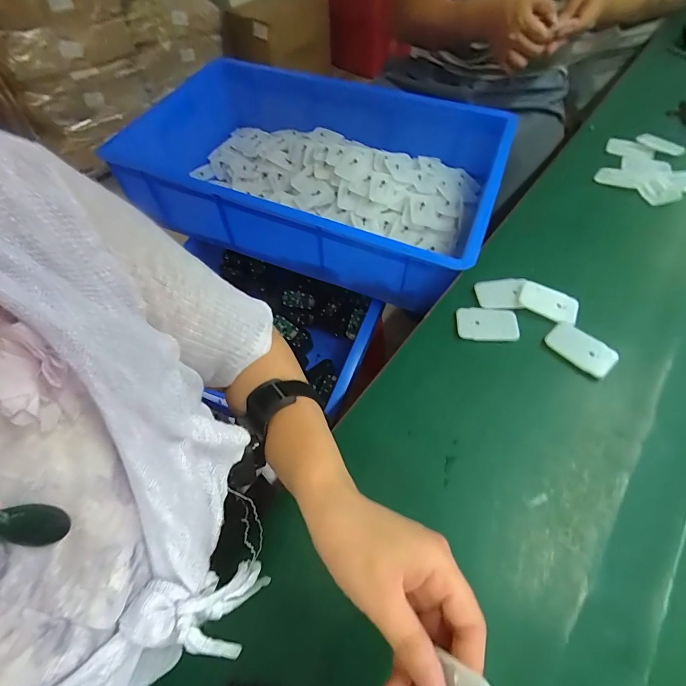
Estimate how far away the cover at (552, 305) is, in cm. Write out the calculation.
Edge pixels: (519, 292), (577, 315)
True span: about 7.6 cm
Span in pixels = sqrt((577 - 519)^2 + (315 - 292)^2) = 62 px
Focal length: about 370 px
Depth = focal length * true span / span in pixels = 370 * 7.6 / 62 = 45.4 cm
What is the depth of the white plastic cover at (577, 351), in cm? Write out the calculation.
Edge pixels: (550, 330), (612, 369)
True span: about 8.1 cm
Span in pixels = sqrt((612 - 550)^2 + (369 - 330)^2) = 73 px
Depth = focal length * true span / span in pixels = 370 * 8.1 / 73 = 41.1 cm
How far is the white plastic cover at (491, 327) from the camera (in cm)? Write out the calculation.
Edge pixels: (455, 324), (518, 325)
True span: about 7.5 cm
Span in pixels = sqrt((518 - 455)^2 + (325 - 324)^2) = 63 px
Depth = focal length * true span / span in pixels = 370 * 7.5 / 63 = 44.0 cm
